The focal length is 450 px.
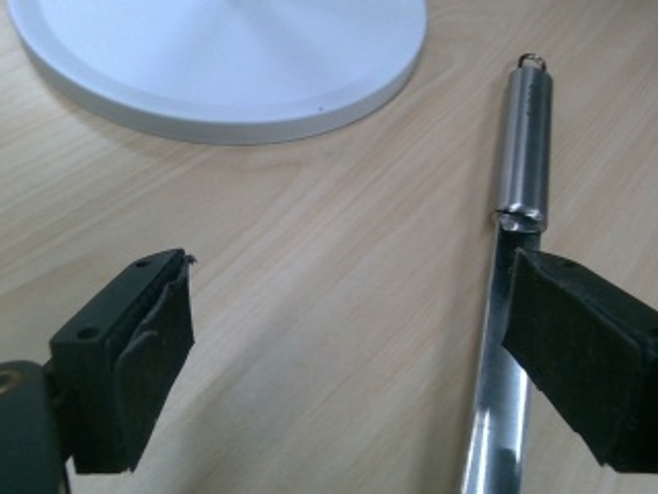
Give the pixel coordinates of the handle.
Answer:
(500, 340)

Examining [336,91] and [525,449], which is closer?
[525,449]

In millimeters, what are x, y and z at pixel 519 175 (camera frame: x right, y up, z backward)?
(77, 29, -184)

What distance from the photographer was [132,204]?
0.540 feet

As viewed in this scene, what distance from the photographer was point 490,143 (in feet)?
0.700

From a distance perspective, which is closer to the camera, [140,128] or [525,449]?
[525,449]

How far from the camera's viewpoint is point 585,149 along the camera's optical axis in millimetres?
223

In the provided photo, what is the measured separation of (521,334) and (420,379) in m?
0.063

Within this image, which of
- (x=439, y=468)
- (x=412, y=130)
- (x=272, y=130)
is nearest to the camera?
(x=439, y=468)

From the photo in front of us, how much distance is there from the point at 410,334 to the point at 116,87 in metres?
0.151

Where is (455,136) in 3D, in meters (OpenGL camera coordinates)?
(0.059, 0.051, -0.212)

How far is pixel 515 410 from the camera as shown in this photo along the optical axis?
0.143 m

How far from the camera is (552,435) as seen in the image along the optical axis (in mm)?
148

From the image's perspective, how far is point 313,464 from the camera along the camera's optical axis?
0.132 m

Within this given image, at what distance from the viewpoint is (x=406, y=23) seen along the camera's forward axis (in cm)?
23.2

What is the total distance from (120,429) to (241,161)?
13.3 centimetres

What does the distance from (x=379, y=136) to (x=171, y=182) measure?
9.3 centimetres

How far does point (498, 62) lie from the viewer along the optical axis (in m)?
0.247
